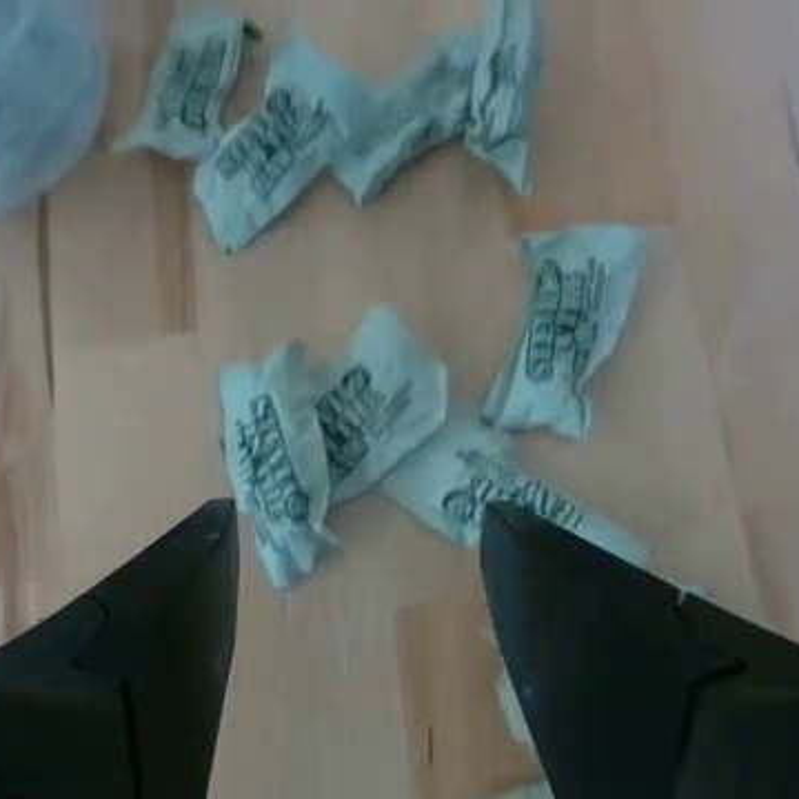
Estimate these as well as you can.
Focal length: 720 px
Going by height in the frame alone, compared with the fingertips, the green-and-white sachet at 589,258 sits higher.
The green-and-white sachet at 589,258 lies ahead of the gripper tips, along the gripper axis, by 4 inches.
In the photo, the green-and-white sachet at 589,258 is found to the right of the gripper.
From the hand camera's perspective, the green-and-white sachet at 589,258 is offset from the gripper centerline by 1 inch up.
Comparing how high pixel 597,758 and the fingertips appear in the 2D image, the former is lower.
